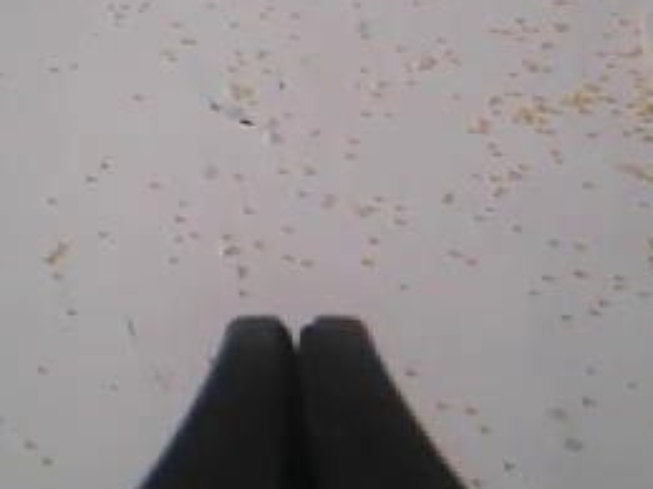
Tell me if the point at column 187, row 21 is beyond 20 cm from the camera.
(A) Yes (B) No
A
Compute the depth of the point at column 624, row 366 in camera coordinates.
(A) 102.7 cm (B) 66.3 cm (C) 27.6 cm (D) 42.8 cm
C
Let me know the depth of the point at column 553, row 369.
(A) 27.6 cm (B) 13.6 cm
A
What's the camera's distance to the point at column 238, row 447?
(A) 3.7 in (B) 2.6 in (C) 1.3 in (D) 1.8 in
A
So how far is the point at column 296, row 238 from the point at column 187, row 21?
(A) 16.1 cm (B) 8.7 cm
B
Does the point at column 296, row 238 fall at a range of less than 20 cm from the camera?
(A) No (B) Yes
A
